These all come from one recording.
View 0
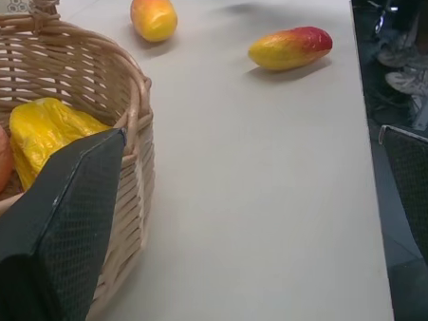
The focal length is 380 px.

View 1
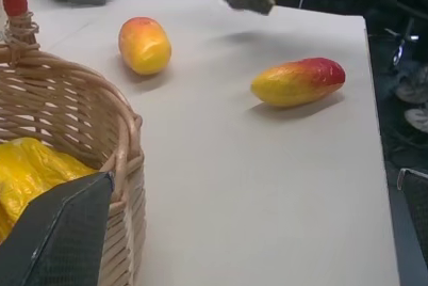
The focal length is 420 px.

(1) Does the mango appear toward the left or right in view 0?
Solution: Right
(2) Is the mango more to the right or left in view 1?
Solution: Right
